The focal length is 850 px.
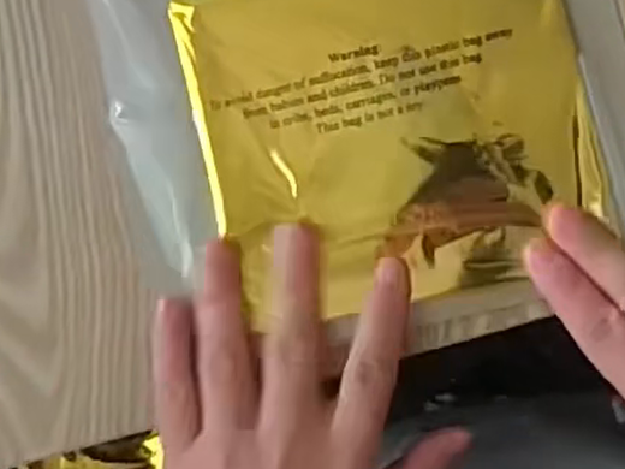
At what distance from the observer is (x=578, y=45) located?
0.983ft

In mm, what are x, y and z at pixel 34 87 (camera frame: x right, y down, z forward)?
(-109, -59, 341)

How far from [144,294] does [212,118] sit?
72 mm

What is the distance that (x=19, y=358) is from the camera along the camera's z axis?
0.346 metres

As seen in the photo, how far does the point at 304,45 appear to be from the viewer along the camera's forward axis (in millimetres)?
312

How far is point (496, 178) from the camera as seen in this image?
1.006 feet

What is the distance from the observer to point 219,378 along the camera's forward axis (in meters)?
0.314

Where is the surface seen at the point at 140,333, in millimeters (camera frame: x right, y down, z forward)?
(-65, 37, 334)

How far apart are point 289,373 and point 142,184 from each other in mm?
91

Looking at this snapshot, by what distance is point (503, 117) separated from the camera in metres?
0.302

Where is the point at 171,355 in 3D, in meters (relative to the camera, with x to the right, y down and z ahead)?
(-0.051, 0.044, 0.323)

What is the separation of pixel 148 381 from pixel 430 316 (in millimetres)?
109

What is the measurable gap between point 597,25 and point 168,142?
0.546 feet

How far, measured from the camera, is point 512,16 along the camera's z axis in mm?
299

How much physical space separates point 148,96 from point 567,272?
0.168 m

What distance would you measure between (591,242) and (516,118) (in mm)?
52

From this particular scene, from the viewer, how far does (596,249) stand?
0.294 meters

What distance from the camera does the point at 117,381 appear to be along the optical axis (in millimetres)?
337
